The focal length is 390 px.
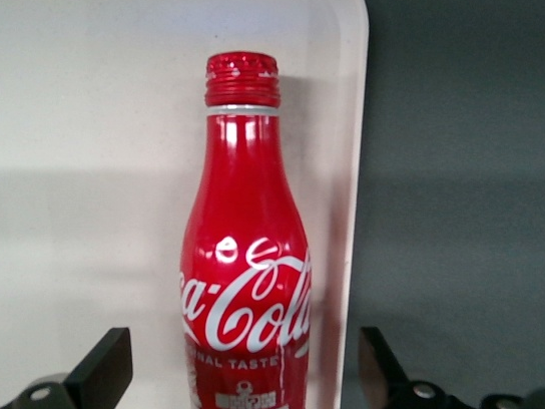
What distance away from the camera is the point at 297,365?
152mm

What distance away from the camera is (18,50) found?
178 mm

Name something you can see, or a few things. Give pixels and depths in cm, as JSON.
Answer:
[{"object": "coke bottle", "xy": [245, 292], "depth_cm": 13.6}]

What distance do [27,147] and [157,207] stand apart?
6.9cm

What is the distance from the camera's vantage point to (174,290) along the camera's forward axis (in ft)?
0.630

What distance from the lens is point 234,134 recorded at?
0.140 metres

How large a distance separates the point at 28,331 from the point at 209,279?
0.123m

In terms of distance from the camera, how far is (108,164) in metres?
0.185

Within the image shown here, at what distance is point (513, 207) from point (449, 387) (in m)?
0.098

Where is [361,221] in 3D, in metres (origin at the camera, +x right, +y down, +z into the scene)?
(0.043, 0.008, 0.190)

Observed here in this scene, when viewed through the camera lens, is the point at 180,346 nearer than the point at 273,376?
No

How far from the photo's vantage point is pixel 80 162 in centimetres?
18.5

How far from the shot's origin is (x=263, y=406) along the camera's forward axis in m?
0.146

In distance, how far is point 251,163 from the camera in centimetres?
14.0

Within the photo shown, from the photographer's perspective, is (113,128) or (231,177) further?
(113,128)

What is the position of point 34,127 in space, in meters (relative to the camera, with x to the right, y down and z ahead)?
(-0.115, -0.037, 0.182)

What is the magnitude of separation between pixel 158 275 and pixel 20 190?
3.13 inches
